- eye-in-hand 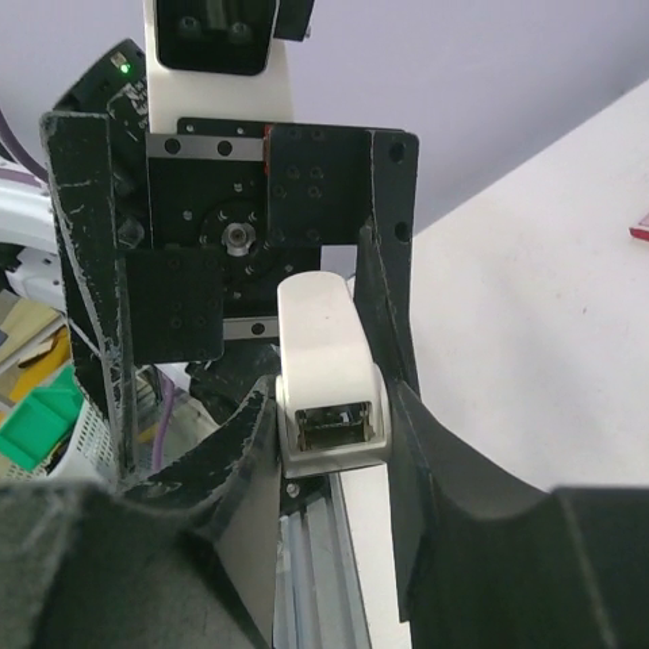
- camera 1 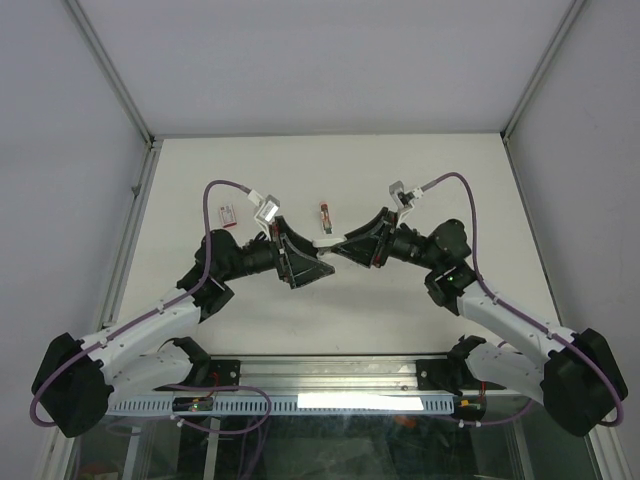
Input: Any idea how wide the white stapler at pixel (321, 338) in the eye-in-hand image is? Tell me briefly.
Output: 23 millimeters or so.
